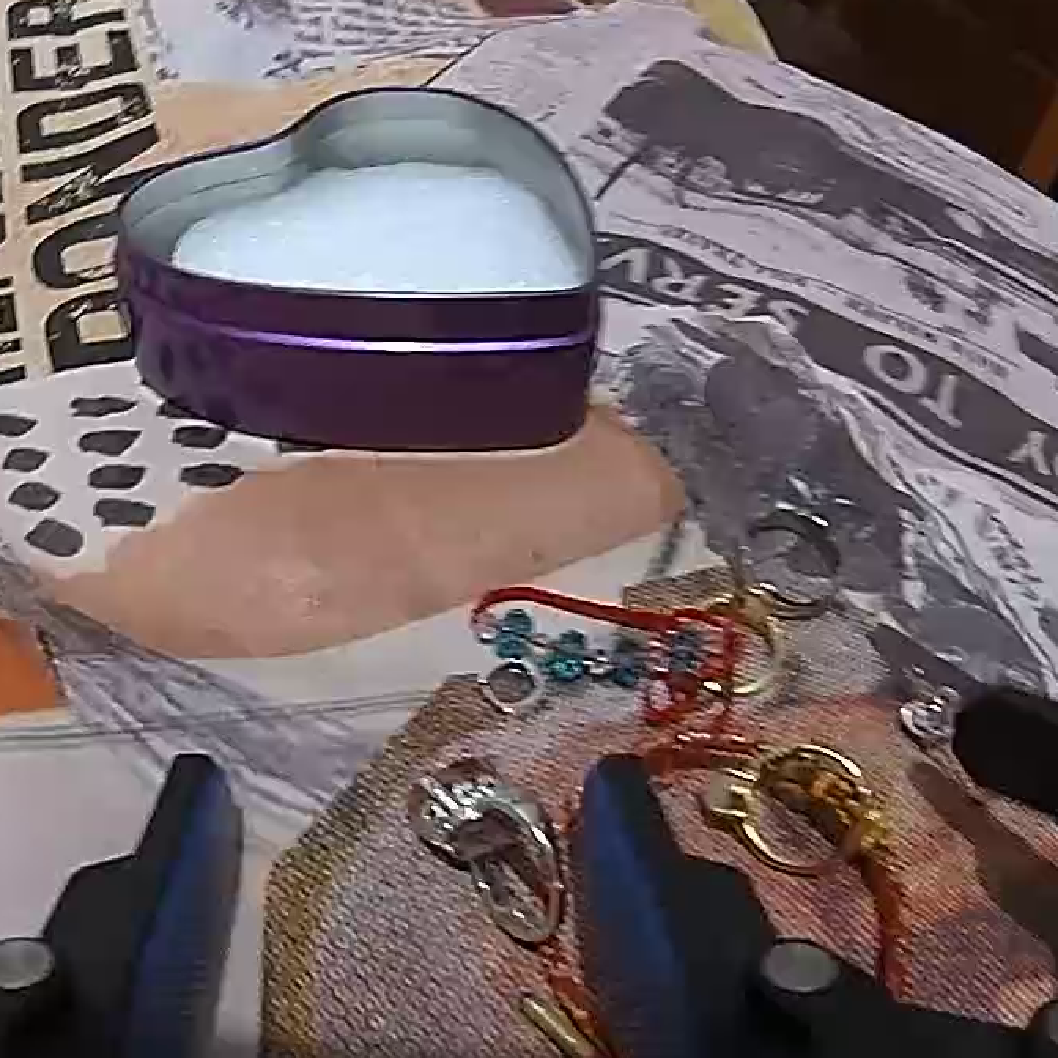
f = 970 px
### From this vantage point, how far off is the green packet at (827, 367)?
can't see any green packet

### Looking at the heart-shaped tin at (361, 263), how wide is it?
around 90 mm

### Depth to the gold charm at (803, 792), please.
around 140 mm

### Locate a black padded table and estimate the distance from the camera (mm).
black padded table not found

